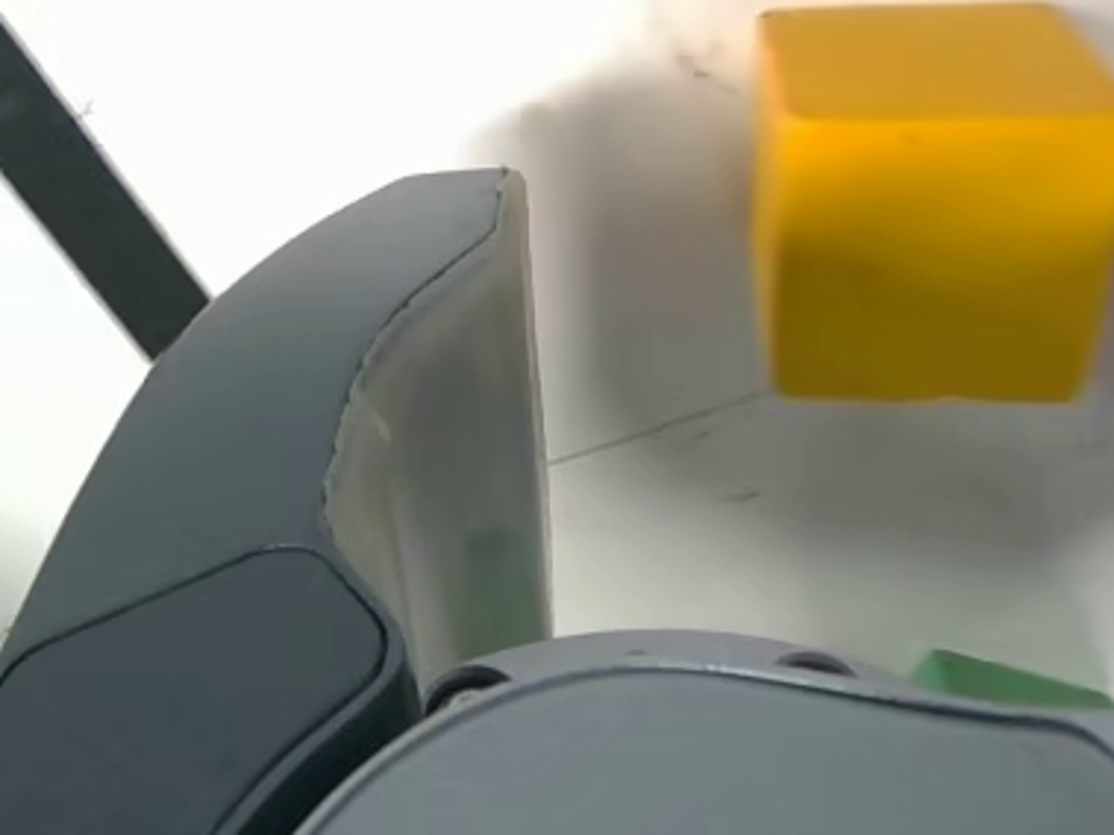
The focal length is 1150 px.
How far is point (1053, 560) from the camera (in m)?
0.212
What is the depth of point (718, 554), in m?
0.221
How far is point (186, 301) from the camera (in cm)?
20.5
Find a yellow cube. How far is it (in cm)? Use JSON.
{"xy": [942, 145], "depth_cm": 13.0}
